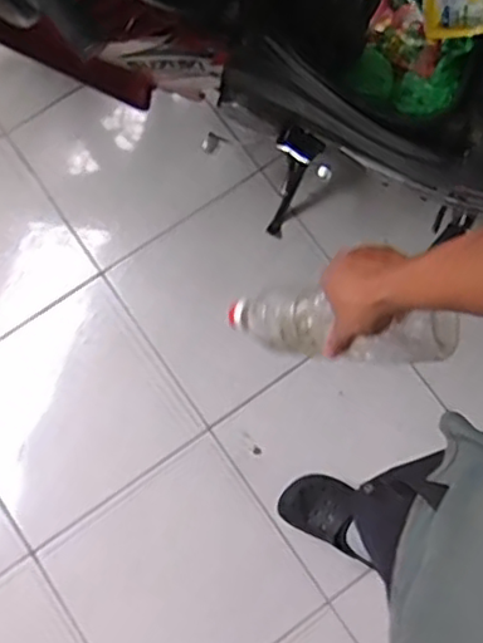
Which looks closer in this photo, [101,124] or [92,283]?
[92,283]

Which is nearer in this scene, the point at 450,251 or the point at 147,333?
the point at 450,251

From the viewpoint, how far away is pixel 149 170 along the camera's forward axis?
1.692 metres

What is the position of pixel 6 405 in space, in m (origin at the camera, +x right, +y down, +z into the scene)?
(-0.491, 0.179, 1.649)

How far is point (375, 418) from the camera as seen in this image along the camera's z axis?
1.508 meters

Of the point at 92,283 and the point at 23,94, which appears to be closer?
the point at 92,283

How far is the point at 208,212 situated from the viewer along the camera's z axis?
5.652 ft

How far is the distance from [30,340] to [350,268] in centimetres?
115.2

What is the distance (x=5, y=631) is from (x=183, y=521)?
1.262ft

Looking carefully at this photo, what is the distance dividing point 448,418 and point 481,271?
0.180 meters

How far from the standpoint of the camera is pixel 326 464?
1.510 m

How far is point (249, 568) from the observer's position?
148.6 centimetres

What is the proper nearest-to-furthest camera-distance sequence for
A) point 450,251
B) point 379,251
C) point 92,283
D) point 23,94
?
point 450,251 → point 379,251 → point 92,283 → point 23,94

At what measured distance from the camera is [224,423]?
155.3 cm

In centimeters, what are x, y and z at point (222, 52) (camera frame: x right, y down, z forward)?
(-2.9, -46.2, 127.9)

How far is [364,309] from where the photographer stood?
0.653 metres

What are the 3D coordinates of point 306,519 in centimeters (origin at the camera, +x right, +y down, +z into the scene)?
(12.9, 38.5, 141.6)

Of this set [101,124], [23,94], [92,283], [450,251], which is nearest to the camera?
[450,251]

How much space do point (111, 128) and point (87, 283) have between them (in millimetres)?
709

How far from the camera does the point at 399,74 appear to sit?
981mm

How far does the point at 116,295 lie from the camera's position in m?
1.651

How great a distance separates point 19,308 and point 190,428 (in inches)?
18.88

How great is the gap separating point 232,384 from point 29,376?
17.53 inches
